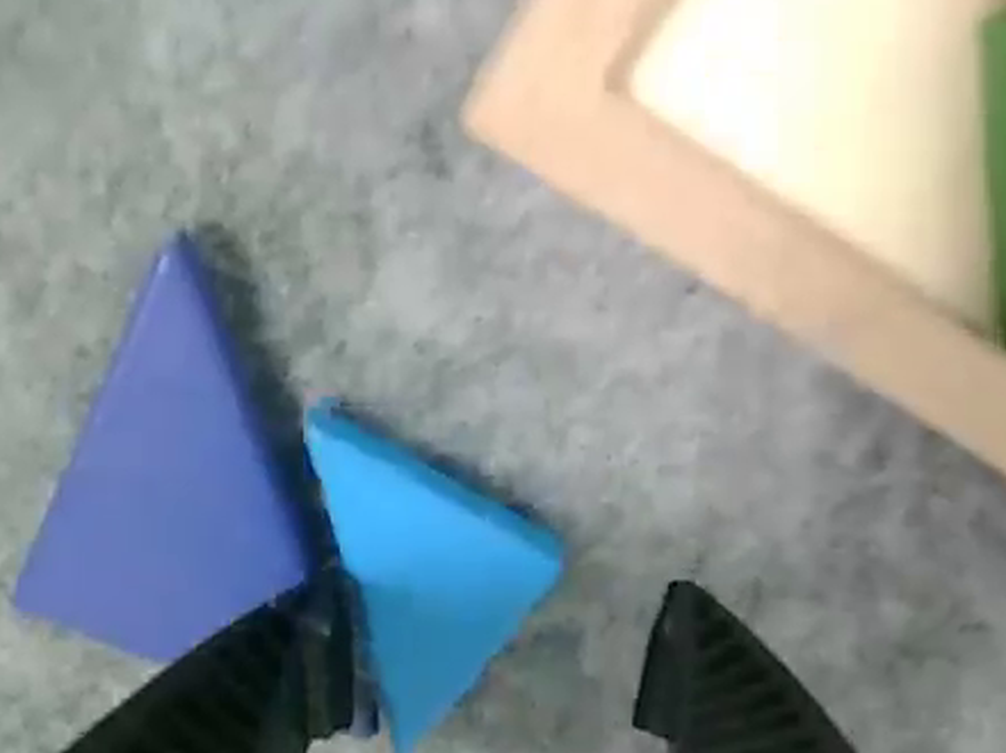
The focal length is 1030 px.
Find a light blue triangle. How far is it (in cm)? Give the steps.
Location: (427, 557)
Edge pixels: (355, 579), (549, 526)
Size in the image = √((549 − 355)² + (579 − 526)²) = 201 px
Physical size ≈ 2.3 cm
Distance from the camera = focal length × physical size / size in the image = 1030 × 2.3 / 201 = 11.8 cm
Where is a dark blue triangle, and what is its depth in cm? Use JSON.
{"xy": [160, 480], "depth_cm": 11.1}
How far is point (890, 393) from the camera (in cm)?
11.0
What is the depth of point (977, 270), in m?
0.112
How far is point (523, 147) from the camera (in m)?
0.098
